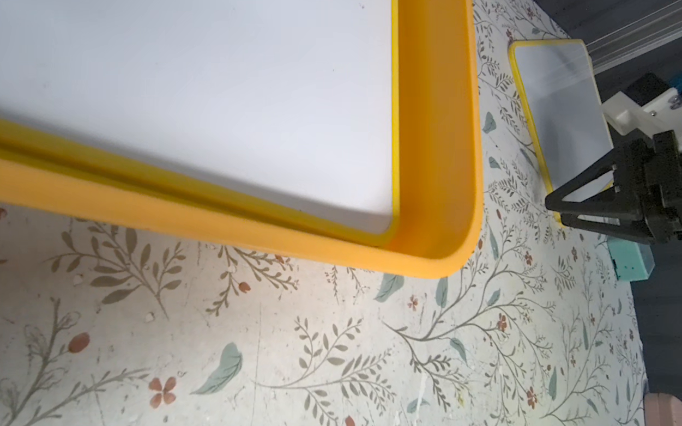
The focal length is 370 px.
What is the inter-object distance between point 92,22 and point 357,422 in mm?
219

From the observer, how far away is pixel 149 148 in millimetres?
123

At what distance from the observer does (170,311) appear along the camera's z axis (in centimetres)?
14.9

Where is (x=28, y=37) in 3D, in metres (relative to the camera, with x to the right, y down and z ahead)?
(-0.097, -0.051, 0.104)

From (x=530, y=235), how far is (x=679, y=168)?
0.383 ft

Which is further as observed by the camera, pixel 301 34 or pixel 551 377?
pixel 551 377

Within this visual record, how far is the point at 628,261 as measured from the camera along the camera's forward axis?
580 mm

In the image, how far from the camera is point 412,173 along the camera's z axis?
0.722 feet

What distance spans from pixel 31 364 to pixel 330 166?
0.145m

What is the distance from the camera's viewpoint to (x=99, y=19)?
121 mm

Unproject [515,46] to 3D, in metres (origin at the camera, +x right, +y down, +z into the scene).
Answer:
(0.192, -0.174, 0.477)

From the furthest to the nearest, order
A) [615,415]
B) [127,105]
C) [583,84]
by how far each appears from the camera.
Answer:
[583,84] → [615,415] → [127,105]

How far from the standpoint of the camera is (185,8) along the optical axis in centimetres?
14.6

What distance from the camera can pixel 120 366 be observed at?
0.130m

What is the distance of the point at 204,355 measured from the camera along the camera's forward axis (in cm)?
15.5

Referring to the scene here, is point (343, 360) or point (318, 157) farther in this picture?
point (343, 360)

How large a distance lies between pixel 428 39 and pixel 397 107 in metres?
0.044

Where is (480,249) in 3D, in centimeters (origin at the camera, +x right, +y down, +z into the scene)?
(11.8, 3.2, 34.6)

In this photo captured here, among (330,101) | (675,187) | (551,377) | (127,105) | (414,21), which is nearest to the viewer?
(127,105)

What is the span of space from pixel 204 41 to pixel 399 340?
0.657 ft

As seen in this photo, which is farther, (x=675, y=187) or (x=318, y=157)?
(x=675, y=187)

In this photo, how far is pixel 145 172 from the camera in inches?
4.71

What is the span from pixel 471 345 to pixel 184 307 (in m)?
0.238
